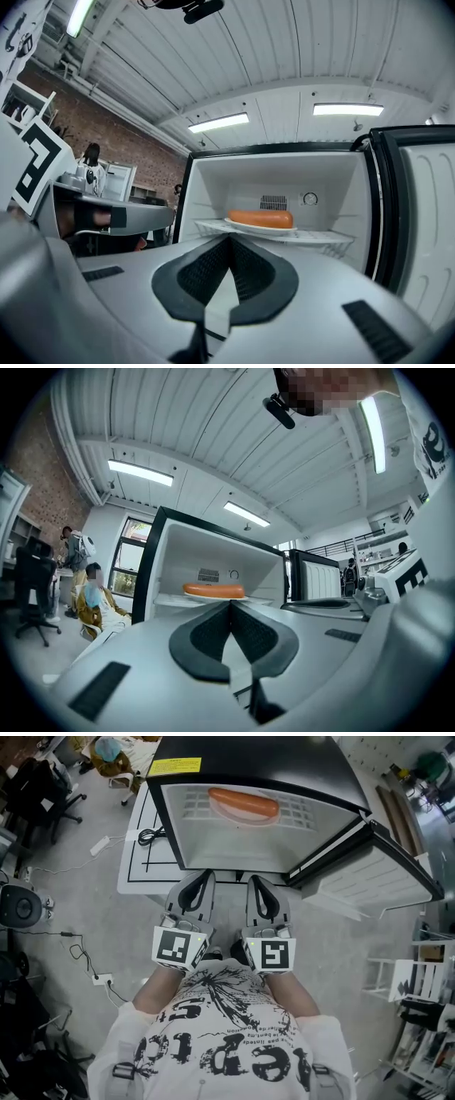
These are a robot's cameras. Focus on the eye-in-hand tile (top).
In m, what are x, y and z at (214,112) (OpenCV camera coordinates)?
(-0.259, -1.377, 2.167)

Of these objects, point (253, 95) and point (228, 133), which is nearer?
point (253, 95)

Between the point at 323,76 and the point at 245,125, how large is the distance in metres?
1.709

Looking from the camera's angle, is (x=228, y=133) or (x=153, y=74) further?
(x=228, y=133)

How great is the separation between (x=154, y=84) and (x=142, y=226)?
8.209 feet

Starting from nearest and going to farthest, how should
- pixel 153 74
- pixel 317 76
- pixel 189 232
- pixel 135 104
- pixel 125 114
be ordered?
pixel 189 232 < pixel 317 76 < pixel 153 74 < pixel 125 114 < pixel 135 104

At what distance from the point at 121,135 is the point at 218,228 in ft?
9.609

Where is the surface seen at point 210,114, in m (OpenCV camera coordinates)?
(-0.365, -1.370, 2.242)

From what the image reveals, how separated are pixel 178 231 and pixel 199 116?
256.0cm

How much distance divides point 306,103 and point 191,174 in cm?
232.7

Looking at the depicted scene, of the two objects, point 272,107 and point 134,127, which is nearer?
point 272,107

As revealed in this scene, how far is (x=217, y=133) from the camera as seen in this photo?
113.60 inches

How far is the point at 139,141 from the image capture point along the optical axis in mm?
2296

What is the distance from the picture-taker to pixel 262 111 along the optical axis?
197.1 cm

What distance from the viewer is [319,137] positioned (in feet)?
7.734

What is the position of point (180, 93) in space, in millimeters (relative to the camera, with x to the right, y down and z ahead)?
(-844, -1554, 1739)

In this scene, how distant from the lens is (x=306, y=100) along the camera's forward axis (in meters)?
1.516

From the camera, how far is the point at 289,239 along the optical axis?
198 mm

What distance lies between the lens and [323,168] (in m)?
0.216

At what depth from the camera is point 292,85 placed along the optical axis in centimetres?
119.3

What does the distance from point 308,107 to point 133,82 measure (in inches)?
123.90

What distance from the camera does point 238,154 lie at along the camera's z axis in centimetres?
25.0

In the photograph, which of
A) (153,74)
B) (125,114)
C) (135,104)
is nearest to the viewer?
(153,74)
